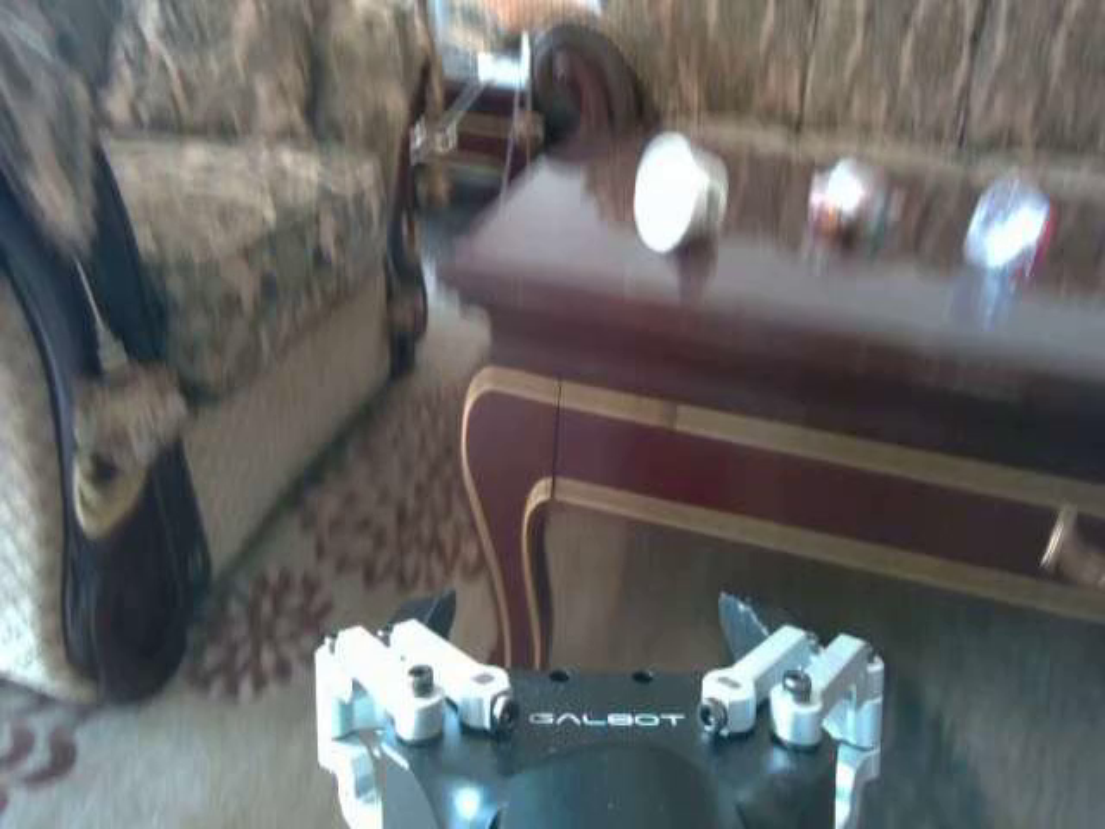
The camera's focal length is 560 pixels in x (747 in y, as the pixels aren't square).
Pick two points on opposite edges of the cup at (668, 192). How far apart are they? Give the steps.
Real size ~ 11.1 cm
Edges: (633, 189), (728, 198)
Apparent size = sqrt((728 - 633)**2 + (198 - 189)**2) = 95 px
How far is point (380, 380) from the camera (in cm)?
133.6
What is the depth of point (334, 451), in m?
1.206
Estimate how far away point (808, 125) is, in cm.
195.7
